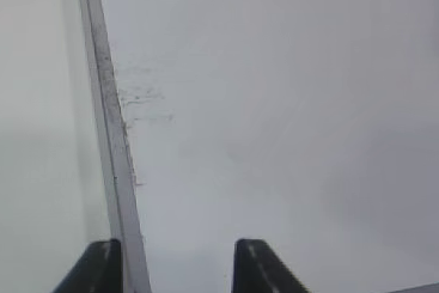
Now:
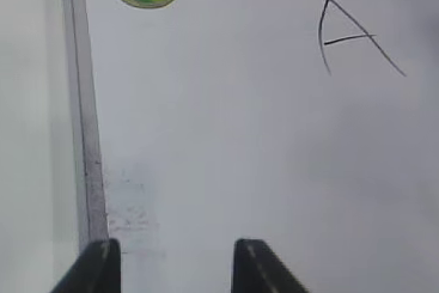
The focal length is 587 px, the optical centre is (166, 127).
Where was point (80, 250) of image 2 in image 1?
[100, 122]
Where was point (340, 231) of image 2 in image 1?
[329, 86]
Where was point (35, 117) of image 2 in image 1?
[53, 32]
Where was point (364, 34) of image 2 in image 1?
out of view
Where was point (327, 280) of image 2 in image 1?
[319, 123]
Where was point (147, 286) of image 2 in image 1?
[160, 142]
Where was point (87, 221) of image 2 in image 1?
[104, 101]
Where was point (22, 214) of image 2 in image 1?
[48, 103]
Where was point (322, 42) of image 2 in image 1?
out of view
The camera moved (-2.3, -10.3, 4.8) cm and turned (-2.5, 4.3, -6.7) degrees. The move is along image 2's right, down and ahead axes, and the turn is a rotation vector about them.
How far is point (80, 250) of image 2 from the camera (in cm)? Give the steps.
Match in image 1: (100, 122)
Lens distortion: small
With the camera's turn undone = (100, 122) rotated by (2.5, -4.3, 6.7) degrees = (57, 86)
Shift in y = 86 − 250 = -164 px
Pixels from centre = 86 − 127 = -41 px
Depth = (focal length × move down − pixels from centre × move ahead) / shift = (587 × (-10.3) − (-41) × 4.8) / (-164) = (-6046.1 − (-196.8)) / (-164) = -5849.3 / (-164) = 35.7 cm
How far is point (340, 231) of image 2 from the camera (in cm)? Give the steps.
Match in image 1: (329, 86)
Lens distortion: small
With the camera's turn undone = (329, 86) rotated by (2.5, -4.3, 6.7) degrees = (288, 78)
Shift in y = 78 − 231 = -153 px
Pixels from centre = 78 − 127 = -49 px
Depth = (focal length × move down − pixels from centre × move ahead) / shift = (587 × (-10.3) − (-49) × 4.8) / (-153) = (-6046.1 − (-235.2)) / (-153) = -5810.9 / (-153) = 38.0 cm
